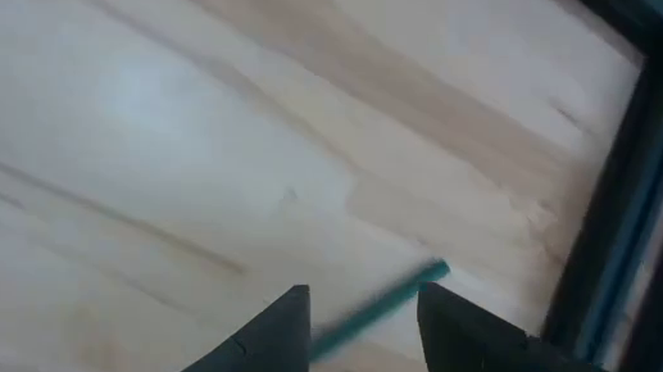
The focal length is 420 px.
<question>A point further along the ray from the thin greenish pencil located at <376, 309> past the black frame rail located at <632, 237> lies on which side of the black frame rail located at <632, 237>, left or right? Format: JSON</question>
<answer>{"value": "right"}</answer>
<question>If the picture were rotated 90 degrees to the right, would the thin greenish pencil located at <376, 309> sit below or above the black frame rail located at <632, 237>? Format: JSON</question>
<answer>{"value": "above"}</answer>
